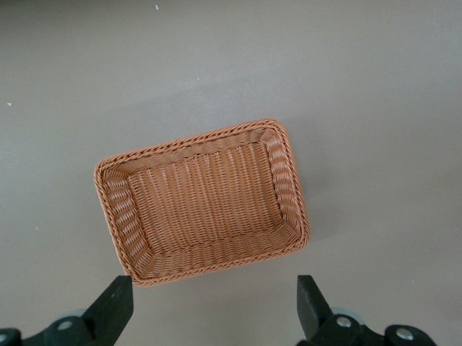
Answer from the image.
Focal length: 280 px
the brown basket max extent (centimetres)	34.1
